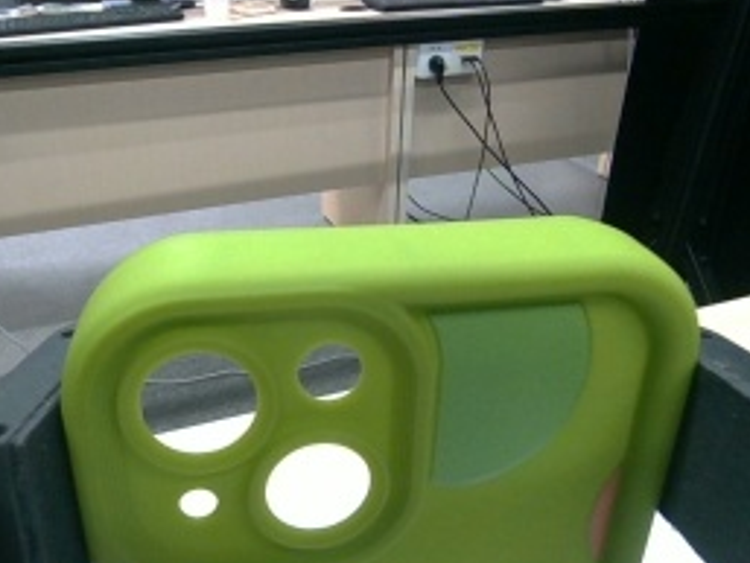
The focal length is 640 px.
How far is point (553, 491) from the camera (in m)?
0.087
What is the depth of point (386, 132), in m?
1.626
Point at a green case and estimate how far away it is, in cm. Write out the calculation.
Pixel: (515, 325)
Edges: (68, 434), (672, 434)
Apparent size = 672 − 68 = 604 px
Actual size ≈ 7.8 cm
Distance = focal length × actual size ÷ apparent size = 640 × 7.8 ÷ 604 = 8.3 cm
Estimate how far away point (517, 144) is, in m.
1.731
